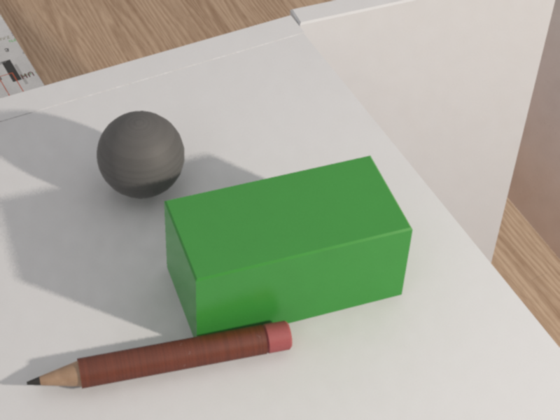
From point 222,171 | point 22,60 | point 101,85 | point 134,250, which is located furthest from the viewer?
point 22,60

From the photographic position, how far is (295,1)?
1370mm

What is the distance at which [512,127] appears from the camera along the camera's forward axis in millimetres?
797

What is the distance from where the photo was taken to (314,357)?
0.514 metres

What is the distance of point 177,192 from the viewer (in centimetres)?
57.6

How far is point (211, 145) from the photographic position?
59.8cm

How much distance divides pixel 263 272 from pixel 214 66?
17.7 centimetres

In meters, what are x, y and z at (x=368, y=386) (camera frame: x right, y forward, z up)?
(0.036, 0.505, -0.072)

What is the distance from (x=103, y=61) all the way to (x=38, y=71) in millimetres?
68

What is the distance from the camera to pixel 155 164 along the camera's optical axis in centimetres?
54.6

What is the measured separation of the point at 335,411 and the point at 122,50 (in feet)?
2.836

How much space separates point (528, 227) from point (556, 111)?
167 millimetres

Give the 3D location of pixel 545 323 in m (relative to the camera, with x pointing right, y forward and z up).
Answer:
(0.229, 1.070, -0.098)

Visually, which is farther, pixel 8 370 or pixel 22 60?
pixel 22 60

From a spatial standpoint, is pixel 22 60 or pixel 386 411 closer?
pixel 386 411

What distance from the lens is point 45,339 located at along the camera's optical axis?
1.688 feet

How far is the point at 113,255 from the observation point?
21.56 inches
